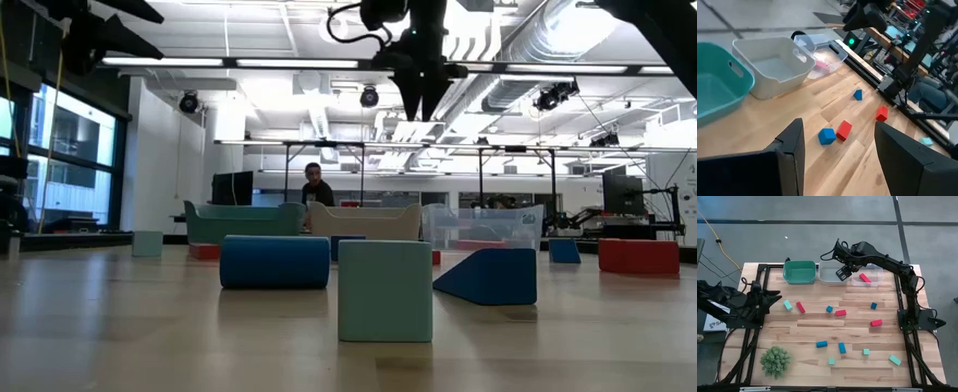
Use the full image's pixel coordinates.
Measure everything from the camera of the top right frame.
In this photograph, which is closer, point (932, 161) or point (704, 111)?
point (932, 161)

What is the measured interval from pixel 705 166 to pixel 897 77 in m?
0.776

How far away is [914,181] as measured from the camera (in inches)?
2.38

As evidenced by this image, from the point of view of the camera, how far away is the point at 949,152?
2.361 ft

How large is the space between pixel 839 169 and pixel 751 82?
27.1 cm

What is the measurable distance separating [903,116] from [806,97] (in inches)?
17.92

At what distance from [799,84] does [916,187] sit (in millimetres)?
507

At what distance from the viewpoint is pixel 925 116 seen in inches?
28.38

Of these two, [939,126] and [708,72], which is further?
[939,126]

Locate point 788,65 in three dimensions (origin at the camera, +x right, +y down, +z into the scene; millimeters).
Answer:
(-122, -104, 565)

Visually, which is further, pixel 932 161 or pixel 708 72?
pixel 708 72

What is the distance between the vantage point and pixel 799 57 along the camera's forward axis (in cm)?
54.2

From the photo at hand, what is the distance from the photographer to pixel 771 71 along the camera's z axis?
0.522 metres

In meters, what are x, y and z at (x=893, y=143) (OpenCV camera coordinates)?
(0.029, 0.020, 0.077)

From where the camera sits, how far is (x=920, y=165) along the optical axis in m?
0.057

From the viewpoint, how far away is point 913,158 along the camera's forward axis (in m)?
0.062

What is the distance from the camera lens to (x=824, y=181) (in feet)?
1.218
